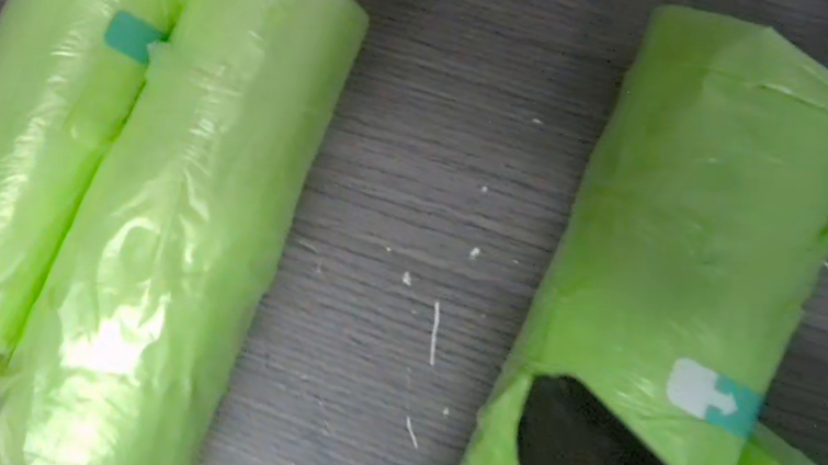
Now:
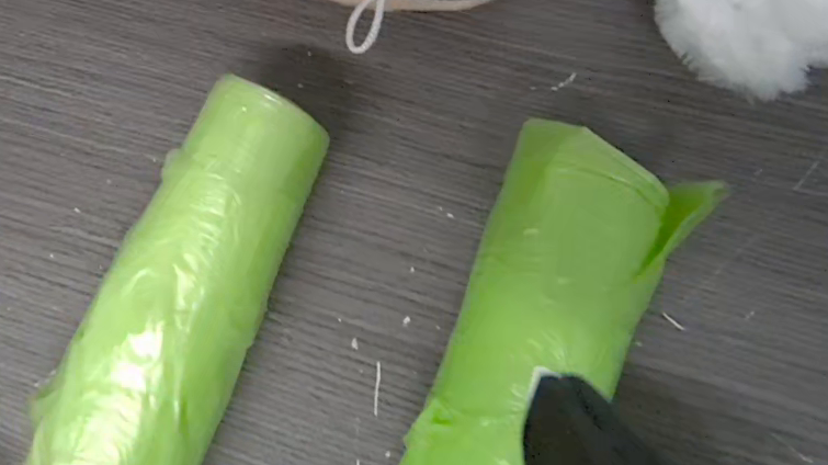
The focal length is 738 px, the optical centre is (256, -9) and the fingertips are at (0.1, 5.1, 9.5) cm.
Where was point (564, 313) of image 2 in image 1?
[718, 276]
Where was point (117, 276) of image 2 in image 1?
[101, 223]
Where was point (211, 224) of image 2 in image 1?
[223, 154]
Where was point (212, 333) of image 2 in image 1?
[228, 291]
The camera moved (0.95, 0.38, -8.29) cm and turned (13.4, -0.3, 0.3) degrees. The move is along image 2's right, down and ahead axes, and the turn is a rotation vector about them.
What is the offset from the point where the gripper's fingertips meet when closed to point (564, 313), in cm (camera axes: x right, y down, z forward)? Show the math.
Match in image 1: (718, 276)
Lens distortion: small
With the camera's turn undone = (718, 276) rotated by (-13.4, 0.3, -0.3) degrees = (787, 497)
Shift in x = 787 - 564 = 223 px
Pixels from centre = 787 - 256 = 531 px
Depth = (focal length * move right - pixels from centre * move ahead) / shift = (738 * 0.95 - 531 * (-8.29)) / 223 = (701.1 - (-4401.99)) / 223 = 5103.09 / 223 = 22.9 cm
Right of the camera ≈ 9.6 cm
Down from the camera ≈ 9.3 cm
Offset = (right, down, depth) - fingertips = (9.6, 9.3, 22.9) - (0.1, 5.1, 9.5) = (9.5, 4.2, 13.4) cm
Is that point where the fingertips would close? no
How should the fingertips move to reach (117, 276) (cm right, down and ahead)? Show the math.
Match in image 1: (101, 223)
Lens distortion: small
With the camera's turn undone = (101, 223) rotated by (-13.4, 0.3, -0.3) degrees = (90, 432)
Shift in y = 432 - 276 = 156 px
Pixels from centre = 432 - (-9) = 441 px
Depth = (focal length * move down - pixels from centre * move ahead) / shift = (738 * 0.38 - 441 * (-8.29)) / 156 = (280.44 - (-3655.89)) / 156 = 3936.33 / 156 = 25.2 cm
Right of the camera ≈ -4.7 cm
Down from the camera ≈ 9.1 cm
Offset = (right, down, depth) - fingertips = (-4.7, 9.1, 25.2) - (0.1, 5.1, 9.5) = (-4.8, 4.0, 15.7) cm
Is that point where the fingertips would close? no
